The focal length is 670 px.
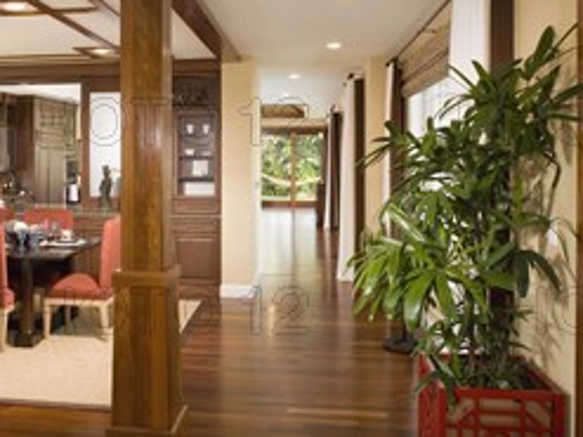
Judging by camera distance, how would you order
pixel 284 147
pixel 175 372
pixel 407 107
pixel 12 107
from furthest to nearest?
1. pixel 284 147
2. pixel 12 107
3. pixel 407 107
4. pixel 175 372

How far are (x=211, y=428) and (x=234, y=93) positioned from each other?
405 centimetres

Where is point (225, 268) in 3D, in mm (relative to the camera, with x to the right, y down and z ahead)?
(-694, 502, 6799)

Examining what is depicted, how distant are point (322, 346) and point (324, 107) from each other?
832cm

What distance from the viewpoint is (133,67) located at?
9.58 feet

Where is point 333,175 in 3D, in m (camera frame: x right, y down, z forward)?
(0.78, -0.83, 13.15)

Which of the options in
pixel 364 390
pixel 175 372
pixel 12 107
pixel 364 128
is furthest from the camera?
pixel 12 107

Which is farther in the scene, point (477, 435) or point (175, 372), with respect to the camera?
point (175, 372)

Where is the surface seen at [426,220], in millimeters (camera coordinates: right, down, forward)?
(471, 6, 2468)

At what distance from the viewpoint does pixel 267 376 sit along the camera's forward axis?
4.13 meters

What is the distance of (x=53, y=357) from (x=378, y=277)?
2.81m

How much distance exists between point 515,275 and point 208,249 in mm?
4790

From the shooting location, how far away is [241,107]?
6638 mm

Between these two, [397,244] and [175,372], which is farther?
[175,372]

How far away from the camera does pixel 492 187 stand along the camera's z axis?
8.32 feet

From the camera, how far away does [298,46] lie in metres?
5.89

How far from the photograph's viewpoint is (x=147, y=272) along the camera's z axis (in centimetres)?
297

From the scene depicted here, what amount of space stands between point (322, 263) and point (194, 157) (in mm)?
2736

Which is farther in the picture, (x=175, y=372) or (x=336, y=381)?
(x=336, y=381)

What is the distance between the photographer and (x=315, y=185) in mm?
18589

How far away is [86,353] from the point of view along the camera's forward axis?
4537 mm

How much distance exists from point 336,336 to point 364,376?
3.14 ft

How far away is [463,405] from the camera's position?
8.28ft
